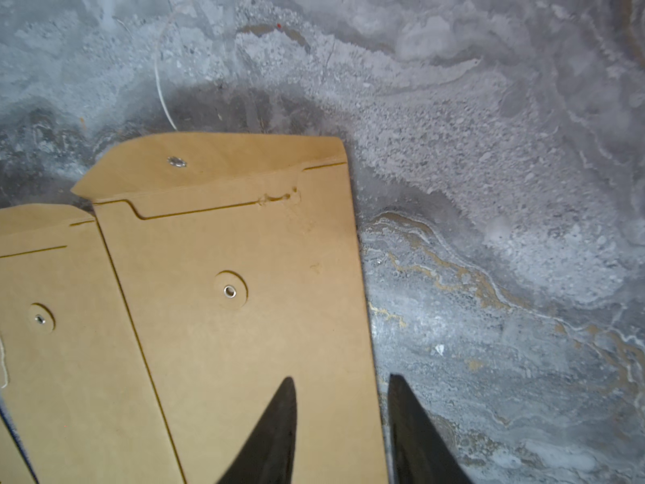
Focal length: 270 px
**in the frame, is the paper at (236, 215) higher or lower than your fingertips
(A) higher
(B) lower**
A

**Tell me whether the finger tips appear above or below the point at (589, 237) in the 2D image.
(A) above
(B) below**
B

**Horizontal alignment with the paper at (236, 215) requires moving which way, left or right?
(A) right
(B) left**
B

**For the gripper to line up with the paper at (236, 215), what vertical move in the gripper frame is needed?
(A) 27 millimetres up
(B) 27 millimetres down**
A

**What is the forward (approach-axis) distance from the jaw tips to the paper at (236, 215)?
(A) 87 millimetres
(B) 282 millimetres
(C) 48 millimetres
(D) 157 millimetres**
A

